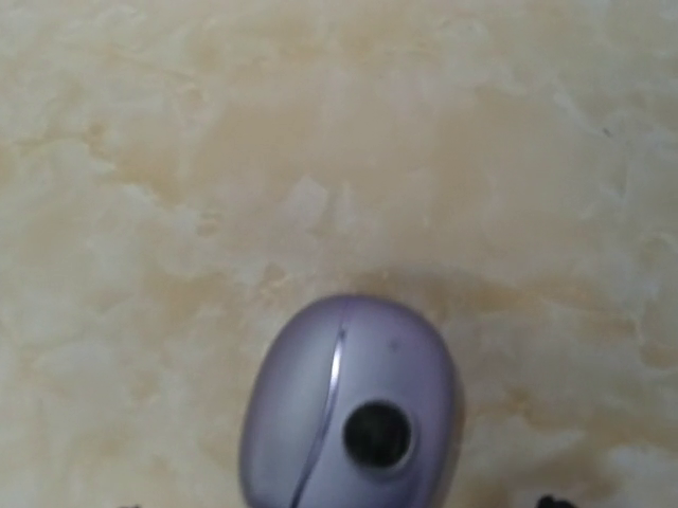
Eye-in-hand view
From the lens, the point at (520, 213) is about 15.1 cm away.
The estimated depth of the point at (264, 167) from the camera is 16.8 cm.
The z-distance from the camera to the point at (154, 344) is 15.4 cm.
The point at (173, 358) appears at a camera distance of 15.2 cm.
